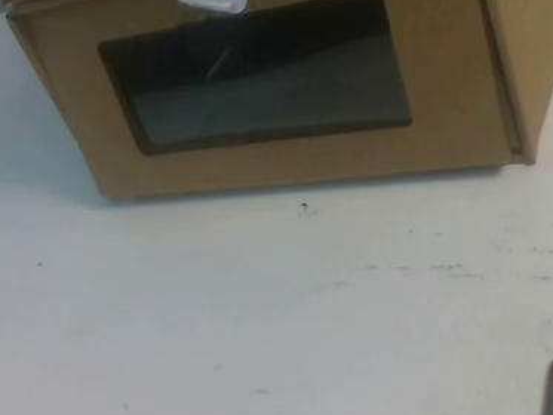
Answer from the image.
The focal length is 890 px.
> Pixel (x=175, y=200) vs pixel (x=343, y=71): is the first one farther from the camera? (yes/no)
Yes
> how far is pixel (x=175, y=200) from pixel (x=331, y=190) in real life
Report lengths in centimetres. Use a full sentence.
The actual distance between pixel (x=331, y=190) and pixel (x=175, y=200) is close to 11.5 cm.
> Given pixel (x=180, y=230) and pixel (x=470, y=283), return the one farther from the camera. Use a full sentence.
Of pixel (x=180, y=230) and pixel (x=470, y=283), the one sitting further away is pixel (x=180, y=230).
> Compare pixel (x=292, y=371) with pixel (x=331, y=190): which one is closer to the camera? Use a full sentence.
From the camera's viewpoint, the closer of pixel (x=292, y=371) and pixel (x=331, y=190) is pixel (x=292, y=371).
